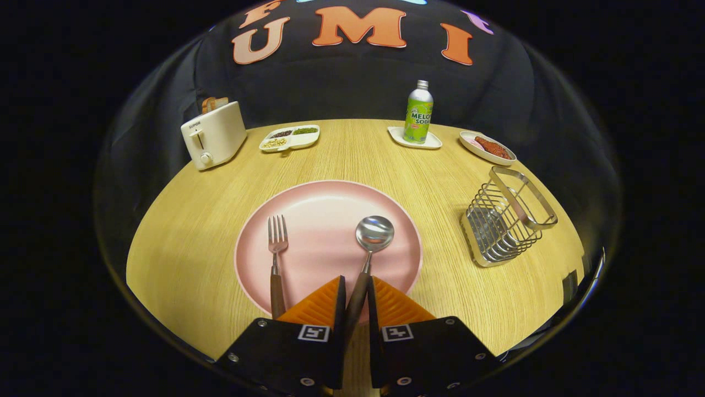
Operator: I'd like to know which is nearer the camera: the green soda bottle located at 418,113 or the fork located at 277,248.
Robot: fork
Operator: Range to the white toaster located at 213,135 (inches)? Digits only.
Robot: 11.3
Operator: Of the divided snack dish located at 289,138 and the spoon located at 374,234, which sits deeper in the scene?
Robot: divided snack dish
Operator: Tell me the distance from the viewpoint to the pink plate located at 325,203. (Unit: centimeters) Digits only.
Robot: 24.6
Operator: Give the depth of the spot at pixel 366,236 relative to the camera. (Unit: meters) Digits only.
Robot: 0.201
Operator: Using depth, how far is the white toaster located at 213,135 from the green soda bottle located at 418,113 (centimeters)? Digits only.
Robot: 48.2
